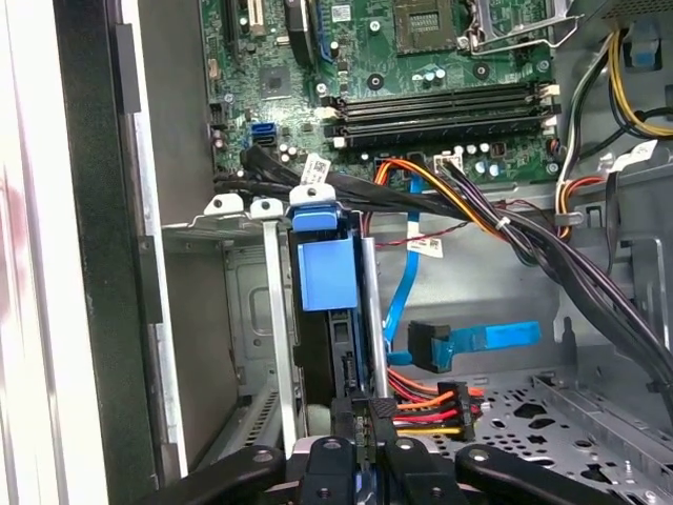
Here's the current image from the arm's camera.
From the camera's viewpoint, the closer of pixel 556,447 and pixel 421,276 is pixel 556,447.
The depth at pixel 192,200 is 23cm.
The distance from the camera to pixel 354,226 is 17cm.
The camera sees pixel 298,87 at a depth of 30cm.
Pixel 65,222 sits 32cm from the camera.
The actual distance between pixel 298,87 and pixel 65,222 is close to 21cm.
Seen from the camera, pixel 488,63 lies at a depth of 29cm.
